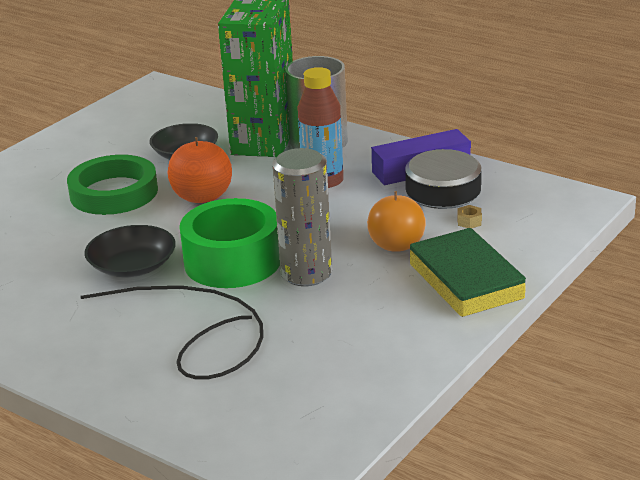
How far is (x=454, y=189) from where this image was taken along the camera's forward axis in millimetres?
1411

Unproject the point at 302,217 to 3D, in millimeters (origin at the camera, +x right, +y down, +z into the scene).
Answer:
(-17, -22, 1259)

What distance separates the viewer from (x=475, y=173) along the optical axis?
142.3 cm

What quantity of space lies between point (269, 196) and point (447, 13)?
8.149ft

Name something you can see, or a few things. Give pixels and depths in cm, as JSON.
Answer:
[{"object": "bowl", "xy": [130, 250], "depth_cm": 137.5}, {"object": "box", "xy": [256, 75], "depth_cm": 150.3}]

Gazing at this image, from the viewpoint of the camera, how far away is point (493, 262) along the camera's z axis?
50.35 inches

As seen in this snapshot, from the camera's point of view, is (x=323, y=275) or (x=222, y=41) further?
(x=222, y=41)

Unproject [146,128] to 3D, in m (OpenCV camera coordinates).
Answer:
(-0.221, -0.142, 1.643)

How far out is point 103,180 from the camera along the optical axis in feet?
5.006

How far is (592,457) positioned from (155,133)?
3.159 ft

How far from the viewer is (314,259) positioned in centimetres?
128.6

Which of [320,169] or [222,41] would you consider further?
[222,41]

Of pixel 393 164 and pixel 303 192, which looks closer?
pixel 303 192

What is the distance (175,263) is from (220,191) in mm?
126

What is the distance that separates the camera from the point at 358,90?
3391mm

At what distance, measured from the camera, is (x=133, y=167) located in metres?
1.516

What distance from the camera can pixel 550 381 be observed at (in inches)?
89.74

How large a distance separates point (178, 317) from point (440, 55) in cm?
241.7
